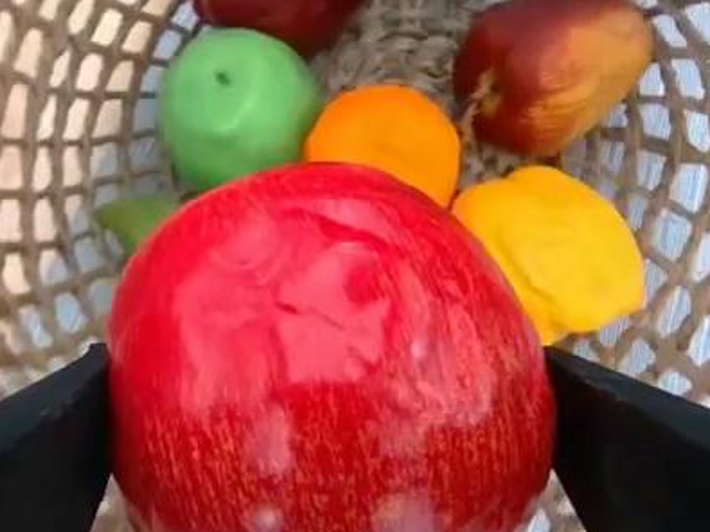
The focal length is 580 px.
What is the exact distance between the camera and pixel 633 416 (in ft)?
0.279

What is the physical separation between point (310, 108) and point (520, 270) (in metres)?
0.118

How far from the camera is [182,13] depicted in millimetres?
308

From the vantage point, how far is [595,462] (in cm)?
9.3

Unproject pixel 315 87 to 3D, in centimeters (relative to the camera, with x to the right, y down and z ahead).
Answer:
(-2.0, -8.6, 27.9)

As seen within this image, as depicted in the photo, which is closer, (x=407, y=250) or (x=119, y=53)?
(x=407, y=250)

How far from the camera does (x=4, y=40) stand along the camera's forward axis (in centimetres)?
21.2

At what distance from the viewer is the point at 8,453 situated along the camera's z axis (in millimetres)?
62

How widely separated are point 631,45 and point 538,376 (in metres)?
0.236

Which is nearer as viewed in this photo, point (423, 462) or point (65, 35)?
point (423, 462)

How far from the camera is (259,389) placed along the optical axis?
0.260 feet

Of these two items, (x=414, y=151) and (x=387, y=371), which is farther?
(x=414, y=151)

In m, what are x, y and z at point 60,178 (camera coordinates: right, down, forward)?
(-0.141, -0.042, 0.261)

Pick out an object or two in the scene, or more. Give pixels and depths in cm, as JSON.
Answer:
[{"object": "red apple", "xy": [328, 372], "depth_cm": 8.0}]

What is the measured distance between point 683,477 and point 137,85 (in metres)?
0.301

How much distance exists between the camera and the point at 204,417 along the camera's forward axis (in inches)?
3.13

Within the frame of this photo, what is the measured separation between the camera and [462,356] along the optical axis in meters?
0.086

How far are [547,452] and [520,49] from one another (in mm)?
217
